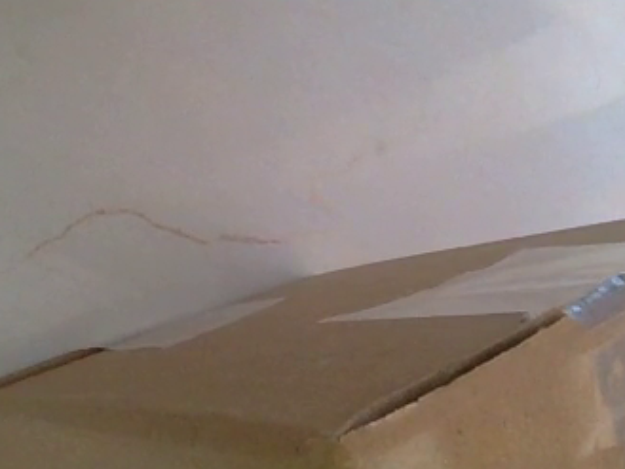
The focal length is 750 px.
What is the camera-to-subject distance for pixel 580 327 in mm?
99

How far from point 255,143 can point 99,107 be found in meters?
0.058

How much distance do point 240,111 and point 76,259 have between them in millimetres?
82

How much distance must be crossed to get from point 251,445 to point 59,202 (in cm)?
16.1

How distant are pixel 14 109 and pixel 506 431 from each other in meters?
0.184

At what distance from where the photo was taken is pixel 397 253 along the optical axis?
0.310m

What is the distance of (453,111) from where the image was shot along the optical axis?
34.2 cm

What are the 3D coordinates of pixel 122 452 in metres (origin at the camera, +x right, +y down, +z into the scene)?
(-0.030, 0.034, 0.113)

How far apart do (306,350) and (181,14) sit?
17.1cm

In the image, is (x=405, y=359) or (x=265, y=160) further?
(x=265, y=160)

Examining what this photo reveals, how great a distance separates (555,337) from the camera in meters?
0.096

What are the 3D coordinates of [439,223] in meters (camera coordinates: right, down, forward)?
(0.055, -0.004, 0.327)

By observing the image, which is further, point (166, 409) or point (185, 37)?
point (185, 37)

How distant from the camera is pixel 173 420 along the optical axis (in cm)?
10.1

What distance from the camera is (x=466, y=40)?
1.162 feet

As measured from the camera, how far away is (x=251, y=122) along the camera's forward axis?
0.273m

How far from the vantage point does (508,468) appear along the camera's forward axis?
3.43 inches

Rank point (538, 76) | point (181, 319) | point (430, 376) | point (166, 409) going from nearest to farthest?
1. point (430, 376)
2. point (166, 409)
3. point (181, 319)
4. point (538, 76)

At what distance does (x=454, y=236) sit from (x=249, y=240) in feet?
0.353

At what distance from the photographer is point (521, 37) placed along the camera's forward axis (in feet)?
1.253

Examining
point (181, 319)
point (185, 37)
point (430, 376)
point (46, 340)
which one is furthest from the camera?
point (185, 37)

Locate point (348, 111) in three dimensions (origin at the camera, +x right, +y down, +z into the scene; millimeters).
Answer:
(14, -49, 304)
